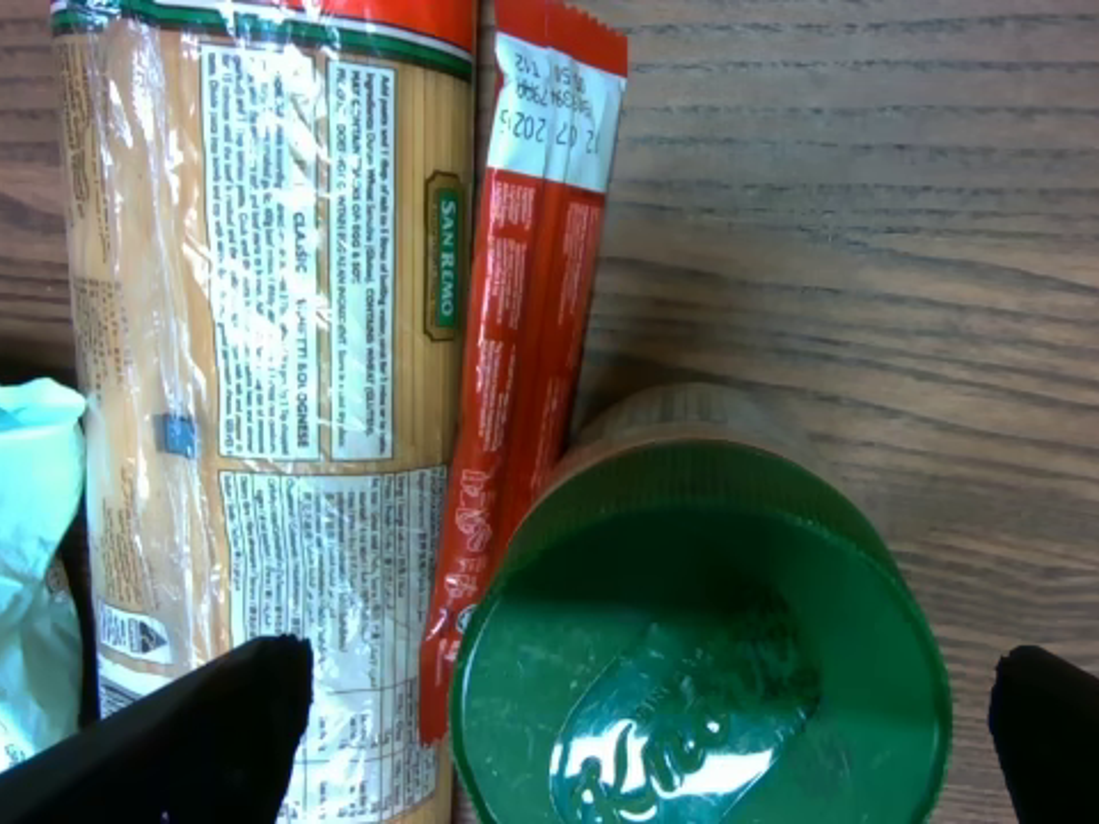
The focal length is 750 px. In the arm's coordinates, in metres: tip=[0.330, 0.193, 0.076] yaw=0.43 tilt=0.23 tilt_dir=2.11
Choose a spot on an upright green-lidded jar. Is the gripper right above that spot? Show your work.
Upright green-lidded jar: at (701, 619)
Going straight down, the gripper lands at: (646, 681)
Gap right in the image ≈ 0.007 m
Gap up in the image ≈ 0.009 m
Image right, in the arm's axes = (cos(yaw), sin(yaw)) = (cos(0.43), sin(0.43)) = (0.909, 0.417)
Image up, in the arm's axes = (-sin(yaw), cos(yaw)) = (-0.417, 0.909)
Move = gap right * image right + gap up * image up = 0.007 * (0.909, 0.417) + 0.009 * (-0.417, 0.909) = (0.003, 0.011) m
Target = tip + move = (0.330, 0.193) + (0.003, 0.011) = (0.333, 0.204) m
Length of the move = sqrt(0.003^2 + 0.011^2) = 0.011 m
Lined up (within 0.02 m)? 0.011 < 0.02, so yes
